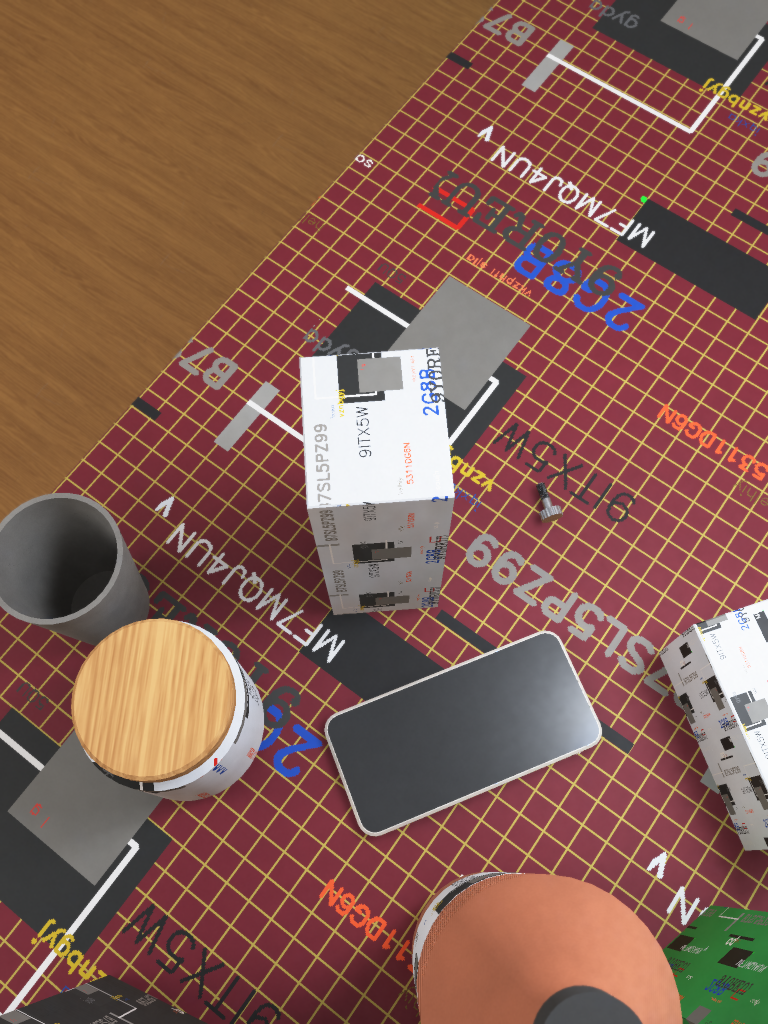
Operator: How far off is the bolt at <549, 508> from whoever took this picture?
Robot: About 62.4 centimeters
Operator: Is the box at <378, 476> less than 70 centimeters from the camera? Return a boolean.
Robot: True
Operator: How far is the phone at <461, 732> from me, looking through this camera?
Robot: About 58.2 centimeters
Operator: Range to the point at <387, 698>?
Robot: About 58.9 centimeters
Operator: Distance of the point at <126, 385> from the lens?
Robot: About 173.5 centimeters
